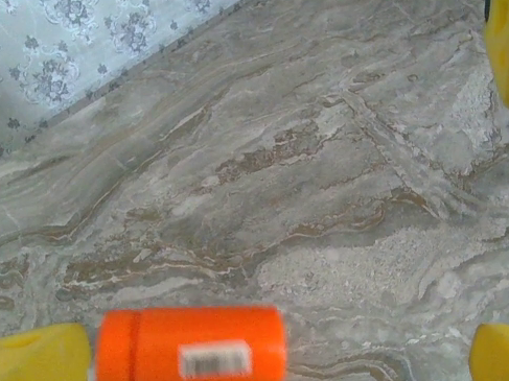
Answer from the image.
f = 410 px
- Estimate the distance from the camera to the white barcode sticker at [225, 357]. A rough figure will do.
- 24 cm
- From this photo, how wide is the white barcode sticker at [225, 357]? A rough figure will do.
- 2 cm
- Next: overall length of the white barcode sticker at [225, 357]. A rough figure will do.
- 4 cm
